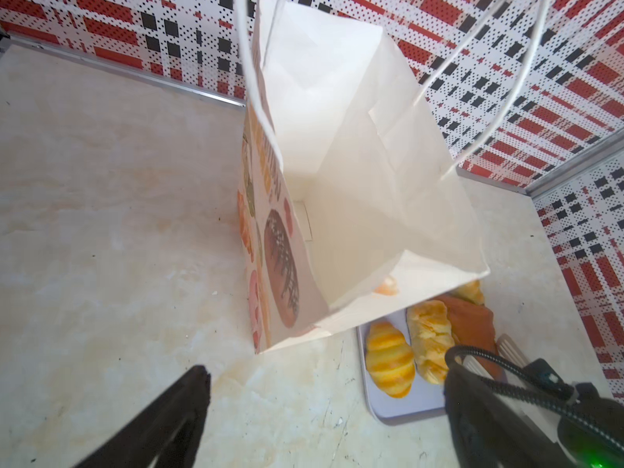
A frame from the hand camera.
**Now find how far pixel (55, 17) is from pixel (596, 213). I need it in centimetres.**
About 113.2 cm apart.

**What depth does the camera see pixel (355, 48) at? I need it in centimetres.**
22.5 cm.

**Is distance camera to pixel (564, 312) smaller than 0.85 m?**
yes

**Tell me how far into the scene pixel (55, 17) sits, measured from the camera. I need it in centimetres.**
Around 41.2 cm.

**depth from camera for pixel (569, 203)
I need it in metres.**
0.664 m from the camera.

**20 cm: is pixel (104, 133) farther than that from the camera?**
yes

